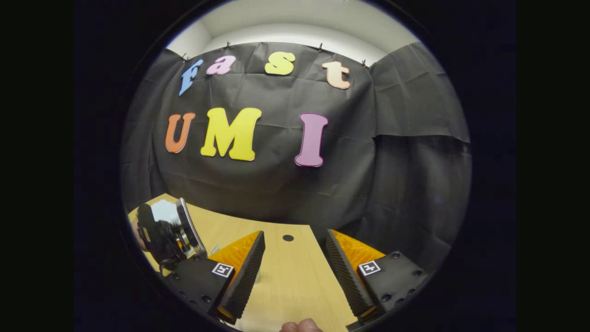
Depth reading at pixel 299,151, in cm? 74.0 cm
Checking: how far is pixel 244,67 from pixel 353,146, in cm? 93.5 cm
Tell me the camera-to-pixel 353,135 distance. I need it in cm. 83.4 cm
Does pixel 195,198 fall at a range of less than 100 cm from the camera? Yes
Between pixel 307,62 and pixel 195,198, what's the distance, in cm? 126.1 cm
